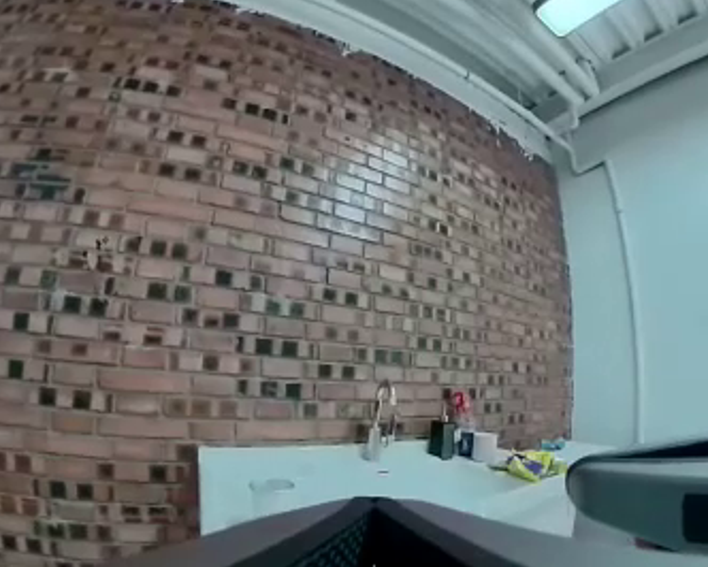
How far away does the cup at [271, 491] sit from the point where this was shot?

17.2 inches

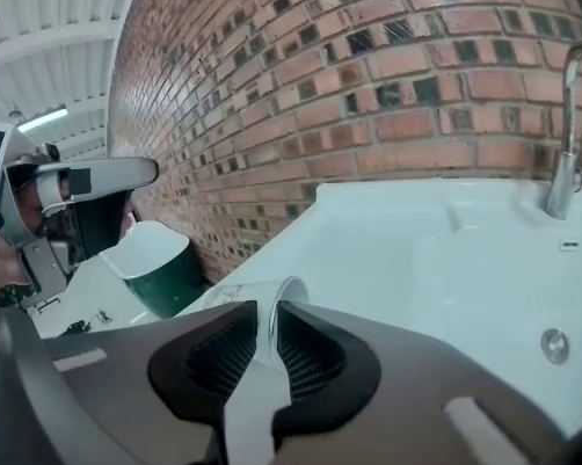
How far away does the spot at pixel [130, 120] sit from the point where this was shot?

37.9 inches

